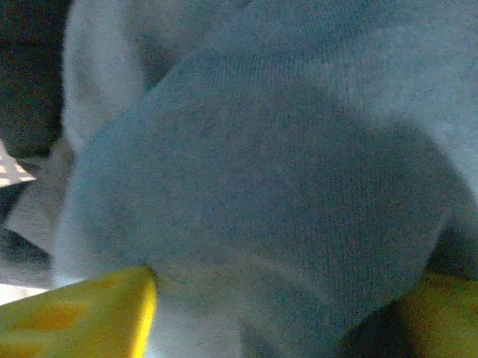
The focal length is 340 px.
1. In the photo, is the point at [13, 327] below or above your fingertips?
The point at [13, 327] appears below the fingertips in the photo.
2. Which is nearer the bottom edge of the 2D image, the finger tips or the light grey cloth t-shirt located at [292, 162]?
The finger tips are nearer the bottom of the 2D image than the light grey cloth t-shirt located at [292, 162].
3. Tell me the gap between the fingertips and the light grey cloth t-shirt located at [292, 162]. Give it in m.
My estimate: 0.040 metres.
